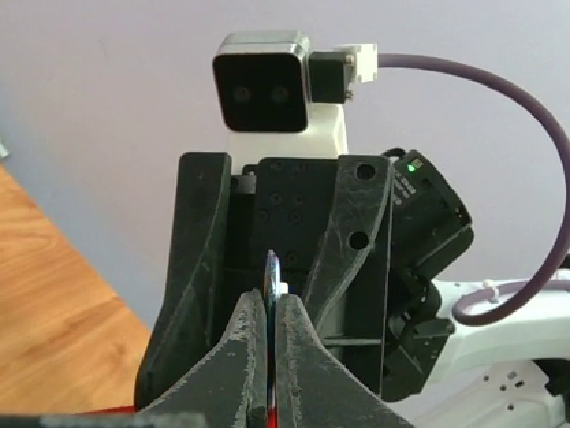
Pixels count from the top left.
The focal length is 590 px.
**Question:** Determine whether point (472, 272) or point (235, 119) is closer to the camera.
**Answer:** Point (235, 119), it seems.

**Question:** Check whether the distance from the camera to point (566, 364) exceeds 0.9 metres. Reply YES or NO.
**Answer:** NO.

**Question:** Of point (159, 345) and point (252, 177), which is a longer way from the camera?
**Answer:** point (252, 177)

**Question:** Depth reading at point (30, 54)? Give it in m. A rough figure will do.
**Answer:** About 0.83 metres.

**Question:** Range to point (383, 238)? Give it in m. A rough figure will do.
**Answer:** About 0.24 metres.

